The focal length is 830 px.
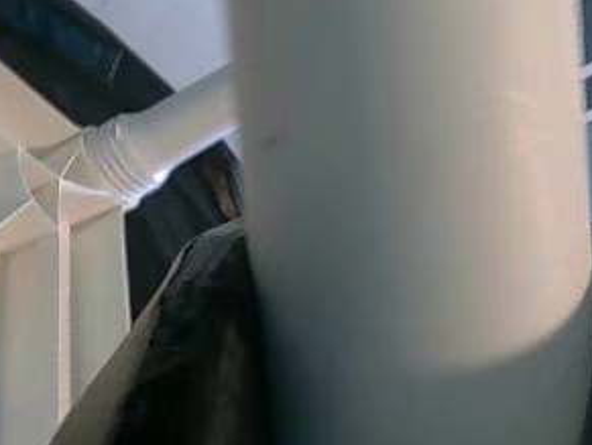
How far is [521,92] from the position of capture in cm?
6.5

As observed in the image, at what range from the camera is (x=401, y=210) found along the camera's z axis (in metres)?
0.067

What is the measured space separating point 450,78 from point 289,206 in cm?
1.7

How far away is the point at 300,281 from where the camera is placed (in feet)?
0.236

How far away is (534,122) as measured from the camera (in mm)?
66

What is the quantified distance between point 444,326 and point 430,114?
17 mm

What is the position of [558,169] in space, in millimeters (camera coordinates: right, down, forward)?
(22, -4, 67)

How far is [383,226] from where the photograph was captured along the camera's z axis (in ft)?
0.221

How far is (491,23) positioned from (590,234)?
0.069ft

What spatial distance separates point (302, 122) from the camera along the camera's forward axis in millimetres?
69

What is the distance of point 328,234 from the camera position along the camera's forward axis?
0.228ft

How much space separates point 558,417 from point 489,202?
20mm

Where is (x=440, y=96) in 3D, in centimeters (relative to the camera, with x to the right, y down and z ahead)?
(1.1, -1.0, 6.5)

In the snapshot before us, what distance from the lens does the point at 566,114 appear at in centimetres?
6.7

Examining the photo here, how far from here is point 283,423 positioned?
76mm

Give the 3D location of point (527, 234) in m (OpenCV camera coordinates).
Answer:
(0.019, 0.001, 0.066)

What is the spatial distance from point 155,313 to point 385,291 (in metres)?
0.020

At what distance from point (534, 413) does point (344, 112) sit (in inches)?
1.18
